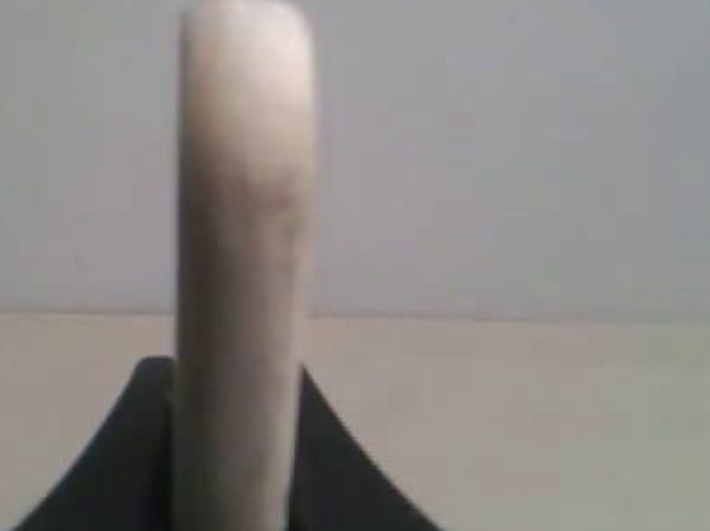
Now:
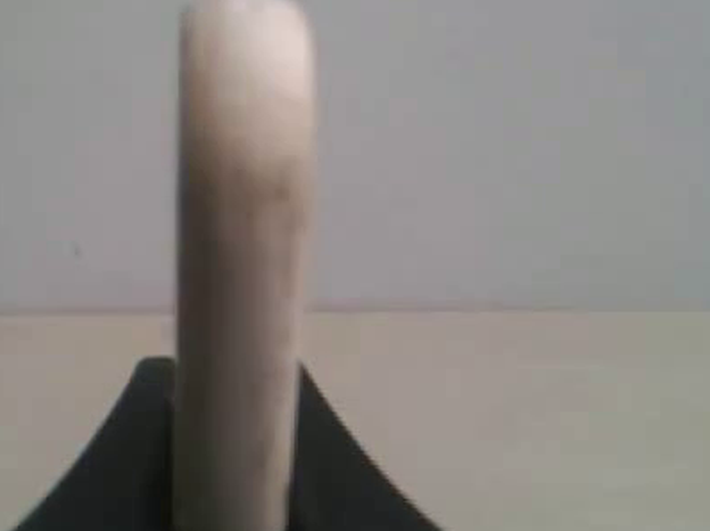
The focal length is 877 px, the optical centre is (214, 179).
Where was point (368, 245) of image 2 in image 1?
[311, 265]
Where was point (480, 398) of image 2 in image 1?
[384, 390]
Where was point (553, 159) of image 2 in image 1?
[452, 204]
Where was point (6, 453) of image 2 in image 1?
[21, 423]
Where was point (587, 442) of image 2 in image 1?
[455, 426]
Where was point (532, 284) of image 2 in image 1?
[441, 300]
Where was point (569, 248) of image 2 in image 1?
[468, 273]
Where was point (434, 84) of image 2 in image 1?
[357, 144]
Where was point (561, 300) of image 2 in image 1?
[464, 313]
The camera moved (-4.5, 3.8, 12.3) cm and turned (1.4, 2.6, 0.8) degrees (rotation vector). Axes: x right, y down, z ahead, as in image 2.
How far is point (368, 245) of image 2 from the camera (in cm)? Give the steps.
Same point in image 1: (311, 265)
Lens distortion: small
Without the rotation = (311, 265) rotated by (-1.4, -2.6, -0.8) degrees = (272, 285)
Parallax in x = 272 - 368 = -96 px
Pixels from centre = 272 - 214 = 58 px
Depth = (focal length * move right - pixels from centre * move ahead) / parallax = (877 * (-4.5) - 58 * 12.3) / (-96) = (-3946.5 - 713.4) / (-96) = -4659.9 / (-96) = 48.5 cm
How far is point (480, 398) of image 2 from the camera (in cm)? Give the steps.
Same point in image 1: (384, 390)
Lens distortion: small
Without the rotation = (384, 390) rotated by (-1.4, -2.6, -0.8) degrees = (347, 409)
Parallax in x = 347 - 480 = -133 px
Pixels from centre = 347 - 214 = 133 px
Depth = (focal length * move right - pixels from centre * move ahead) / parallax = (877 * (-4.5) - 133 * 12.3) / (-133) = (-3946.5 - 1635.9) / (-133) = -5582.4 / (-133) = 42.0 cm
